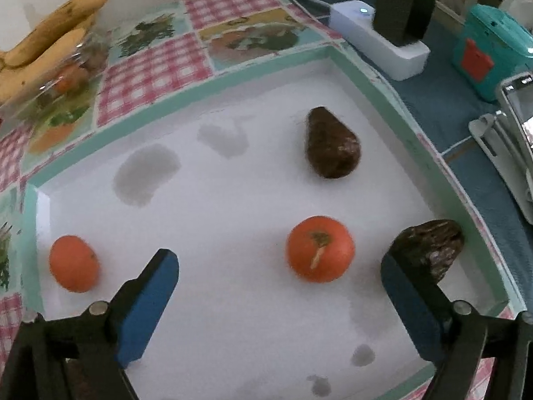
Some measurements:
Left/right direction to push the orange at (319, 245) to the teal box at (480, 49): right.
Horizontal move in the image needed to bring the white power strip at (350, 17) to the white tray at (253, 353): left.
the depth move for the white tray at (253, 353) to reach the teal box at (480, 49), relative to the camera, is farther
The orange at (319, 245) is the target; the vertical direction the white power strip needs to travel in the image is down.
